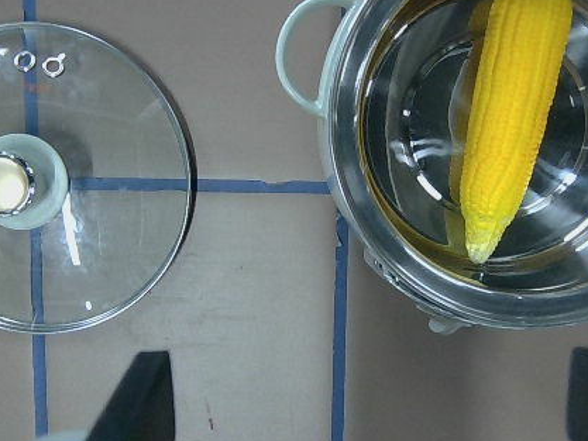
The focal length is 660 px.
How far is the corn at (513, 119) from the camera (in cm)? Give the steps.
Actual size: about 4.8 cm
Endpoints: (471, 110), (544, 127)
Size in the image = sqrt((544 - 471)^2 + (127 - 110)^2) = 75 px
Distance = focal length * actual size / size in the image = 660 * 4.8 / 75 = 42.2 cm
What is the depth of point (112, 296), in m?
0.519
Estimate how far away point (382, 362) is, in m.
0.524
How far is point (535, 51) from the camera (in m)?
0.414
